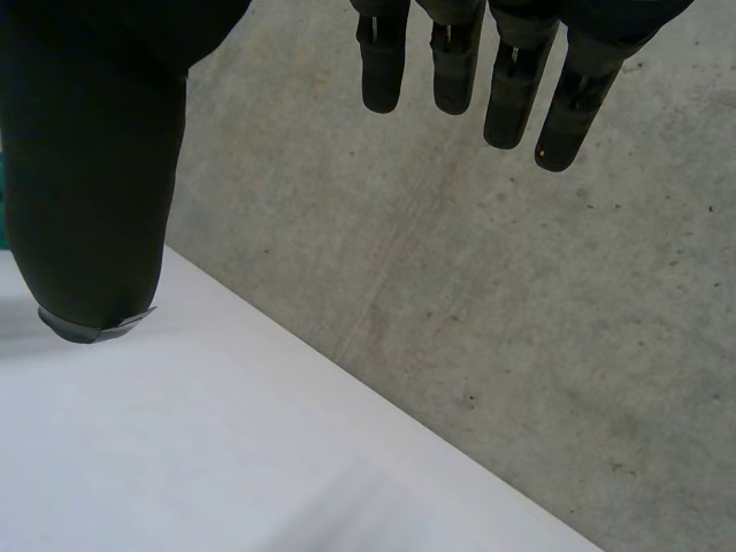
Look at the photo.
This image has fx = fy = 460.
Input: Give me the depth of the spot at x=543, y=419. In centimeters, please. Just the number.
Output: 62.4
Input: Give the depth of the spot at x=534, y=138 relative to the camera. In centimeters, please. Just the number.
Output: 62.6
Input: is the spot at x=350, y=360 further away than 200 cm from cam
Output: nope
Input: Roughly how far is the spot at x=489, y=521 from the spot at x=536, y=251 in the actual scene? In centimeters, please. Just the number.
Output: 35.0
Input: Is the spot at x=489, y=521 or is the spot at x=376, y=288 the farther one from the camera?
Output: spot at x=376, y=288
Input: I'd like the distance from the camera to the spot at x=536, y=251. In centimeters, please. Just the number.
Output: 62.7
